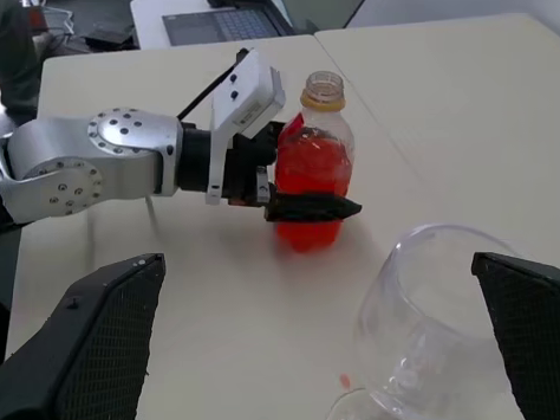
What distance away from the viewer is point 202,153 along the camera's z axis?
1.116 ft

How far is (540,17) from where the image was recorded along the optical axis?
785mm

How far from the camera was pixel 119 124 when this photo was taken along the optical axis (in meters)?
0.330

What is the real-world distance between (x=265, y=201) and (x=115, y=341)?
27.4 centimetres

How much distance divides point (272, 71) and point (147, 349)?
0.838ft

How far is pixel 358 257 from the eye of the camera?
404 mm

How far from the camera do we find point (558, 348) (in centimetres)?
7.5

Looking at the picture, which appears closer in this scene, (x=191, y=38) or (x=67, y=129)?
(x=67, y=129)

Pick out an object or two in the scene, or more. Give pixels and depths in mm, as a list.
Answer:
- uncapped bottle [314,175]: 338 mm

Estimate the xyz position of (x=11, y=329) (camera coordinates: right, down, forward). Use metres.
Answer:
(-0.197, 0.087, 0.332)

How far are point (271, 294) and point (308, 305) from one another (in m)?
0.032

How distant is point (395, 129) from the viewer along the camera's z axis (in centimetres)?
54.2

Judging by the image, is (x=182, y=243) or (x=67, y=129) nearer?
(x=67, y=129)

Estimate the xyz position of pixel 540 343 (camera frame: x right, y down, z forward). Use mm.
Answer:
(45, 23, 80)

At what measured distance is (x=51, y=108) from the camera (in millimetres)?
538

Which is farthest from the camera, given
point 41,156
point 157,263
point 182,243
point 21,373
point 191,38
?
point 191,38

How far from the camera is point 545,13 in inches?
30.58
